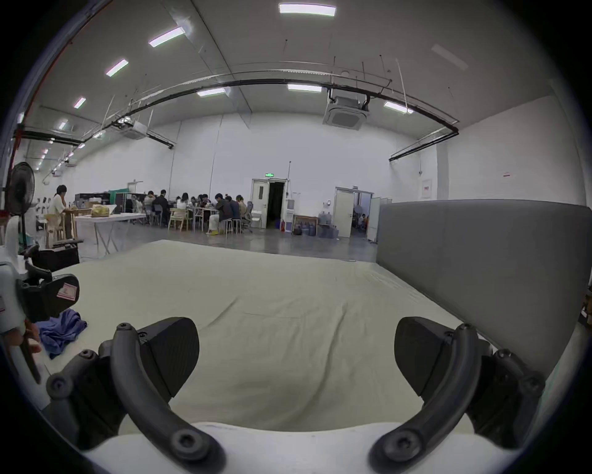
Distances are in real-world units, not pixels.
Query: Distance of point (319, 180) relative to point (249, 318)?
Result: Looks like 728.1 centimeters.
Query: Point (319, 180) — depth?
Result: It's 718.2 centimeters away.
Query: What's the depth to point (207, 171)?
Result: It's 703.4 centimeters away.
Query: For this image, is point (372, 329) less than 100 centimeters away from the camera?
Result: Yes.
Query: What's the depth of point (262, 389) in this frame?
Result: The depth is 26.1 centimeters.
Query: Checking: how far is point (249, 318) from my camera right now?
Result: It's about 51.7 centimeters away.
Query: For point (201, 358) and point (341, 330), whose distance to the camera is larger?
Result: Point (341, 330) is the more distant one.
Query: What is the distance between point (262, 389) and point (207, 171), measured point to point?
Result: Estimated: 854.5 centimeters.
